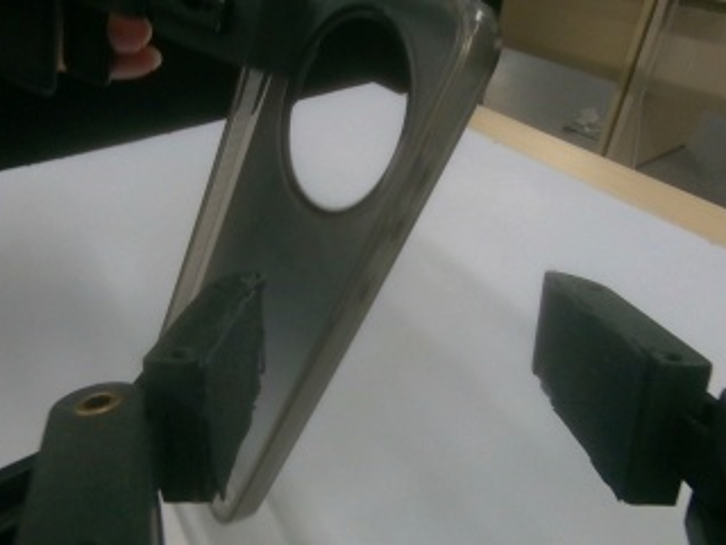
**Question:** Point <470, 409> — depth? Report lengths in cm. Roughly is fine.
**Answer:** 24 centimeters.

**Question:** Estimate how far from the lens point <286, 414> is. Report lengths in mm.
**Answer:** 140 millimeters.

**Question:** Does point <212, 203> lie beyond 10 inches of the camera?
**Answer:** No.

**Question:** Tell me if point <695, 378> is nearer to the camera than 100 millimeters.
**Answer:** Yes.

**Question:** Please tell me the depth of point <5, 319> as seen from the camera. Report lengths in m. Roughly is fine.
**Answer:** 0.28 meters.

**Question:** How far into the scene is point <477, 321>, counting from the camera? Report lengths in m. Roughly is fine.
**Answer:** 0.28 meters.

